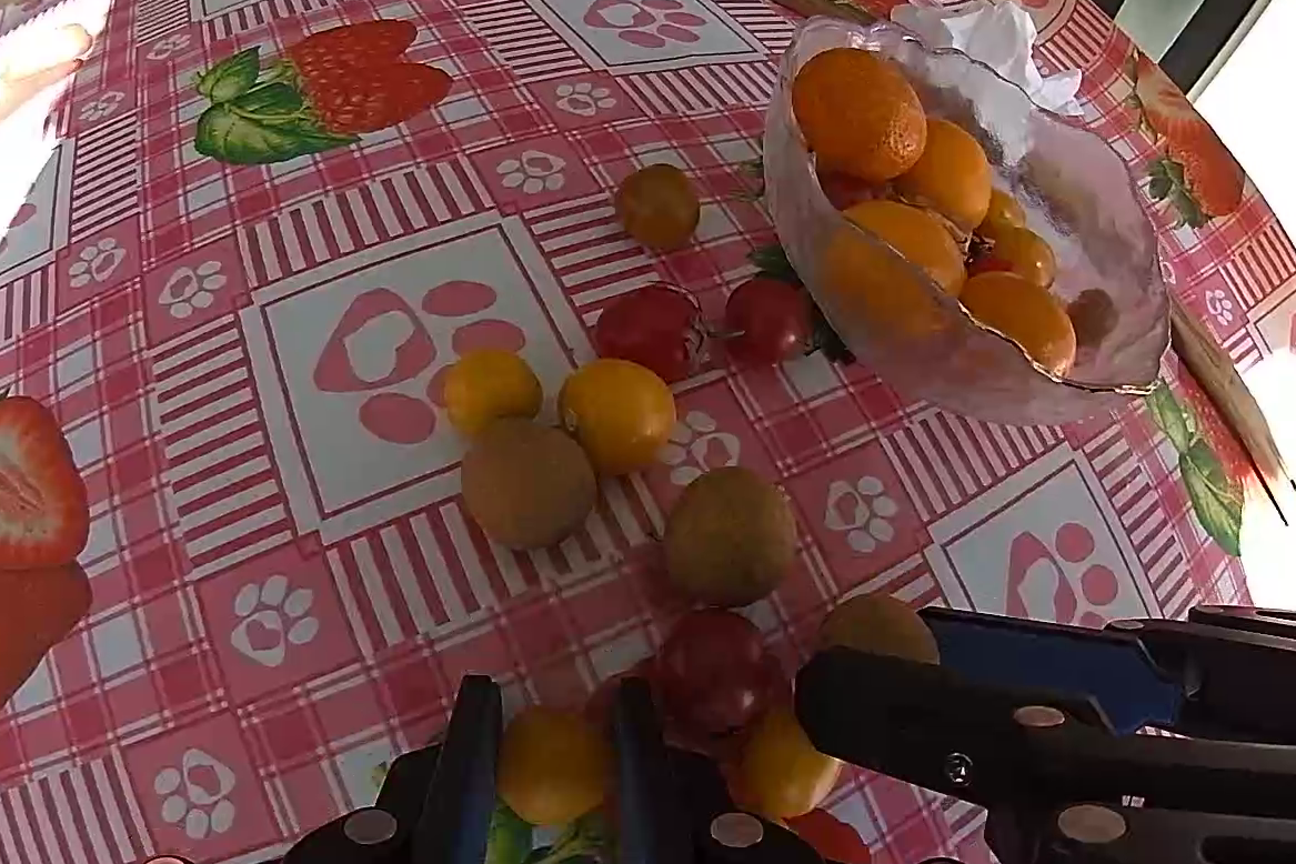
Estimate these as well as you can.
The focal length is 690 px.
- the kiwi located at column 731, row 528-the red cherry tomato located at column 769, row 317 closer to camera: kiwi
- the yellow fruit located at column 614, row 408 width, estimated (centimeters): 2
